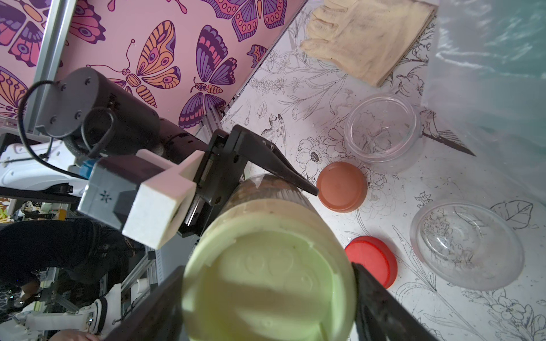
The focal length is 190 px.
How far do you reckon the pale green lid located at column 265, row 281 is from the spot at column 192, row 15? Report lengths in cm.
=> 59.8
I'd like the distance from the camera to the pale green lid located at column 265, row 281. Report lengths in cm.
=> 8.4
Can you tell how far the brown lid located at column 341, row 186 is from the camera? Report lengths in cm.
=> 33.6
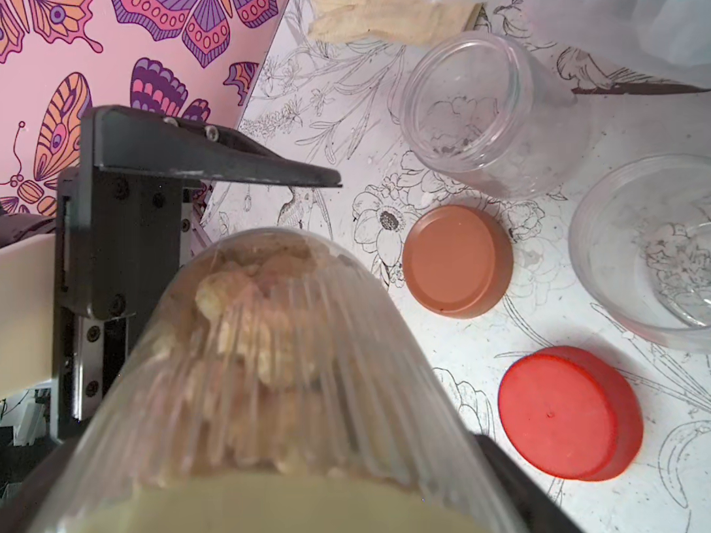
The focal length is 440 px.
How far do you reckon the spot at column 575, row 58 is from the spot at column 708, row 230? Report lengths in cm.
=> 13.5
I'd like the distance from the camera to the spot at column 575, row 58. Report lengths in cm.
=> 33.7
Can you tell how far the spot at column 76, row 279 is from the camera? Report lengths in cm.
=> 14.2
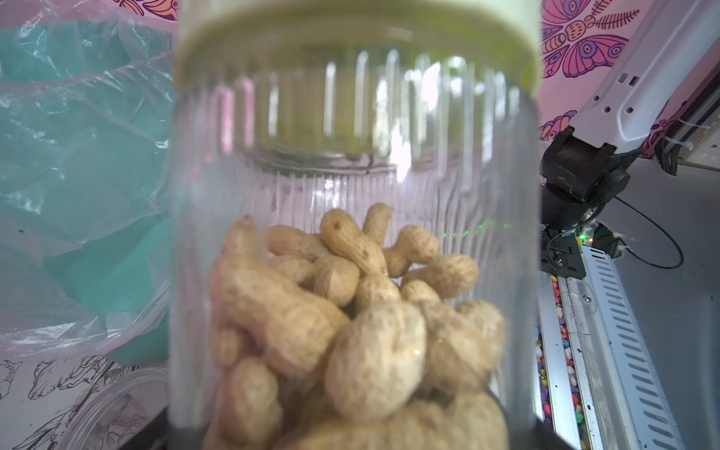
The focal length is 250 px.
How far do you reckon the spot at column 644, row 126 is from the spot at column 71, row 357? Report lengths in cm.
=> 68.3
I'd like the distance from the camera to the spot at column 626, row 54. Report lengths in cm.
=> 27.1
Can you tell how far the spot at column 644, row 126 is from the camera? Report lengths in cm.
=> 27.1
